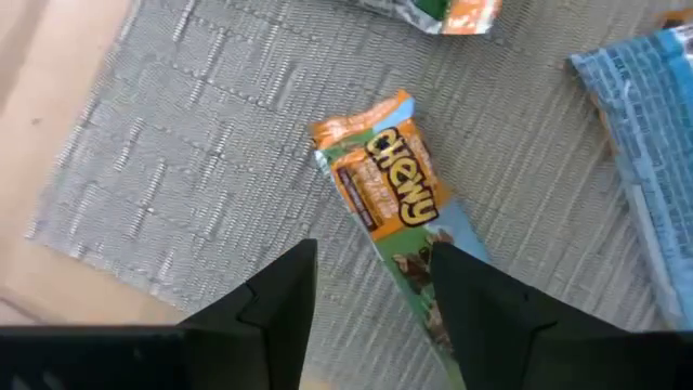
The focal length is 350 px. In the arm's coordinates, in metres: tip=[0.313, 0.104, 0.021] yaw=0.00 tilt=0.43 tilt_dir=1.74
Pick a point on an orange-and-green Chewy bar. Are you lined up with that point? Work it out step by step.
Orange-and-green Chewy bar: pixel (391, 206)
Where the gripper would land: (380, 256)
Gap right in the image ≈ 0.004 m
Gap up in the image ≈ 0.017 m
Image right, in the arm's axes = (cos(yaw), sin(yaw)) = (cos(0.00), sin(0.00)) = (1.000, 0.000)
Image up, in the arm's axes = (-sin(yaw), cos(yaw)) = (0.000, 1.000)
Move = gap right × image right + gap up × image up = 0.004 × (1.000, 0.000) + 0.017 × (0.000, 1.000) = (0.004, 0.017) m
Goal = tip + move = (0.313, 0.104) + (0.004, 0.017) = (0.317, 0.121) m
Length of the move = √(0.004² + 0.017²) = 0.017 m
Lined up (within 0.02 m)? 0.017 < 0.02, so yes
